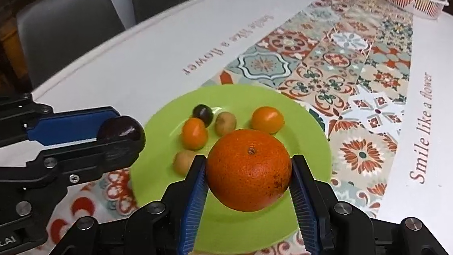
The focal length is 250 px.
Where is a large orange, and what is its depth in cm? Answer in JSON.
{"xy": [248, 169], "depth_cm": 10.2}
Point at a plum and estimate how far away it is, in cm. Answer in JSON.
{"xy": [119, 129], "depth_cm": 12.5}
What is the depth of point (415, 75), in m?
0.398
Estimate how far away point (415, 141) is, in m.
0.282
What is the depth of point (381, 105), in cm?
33.7
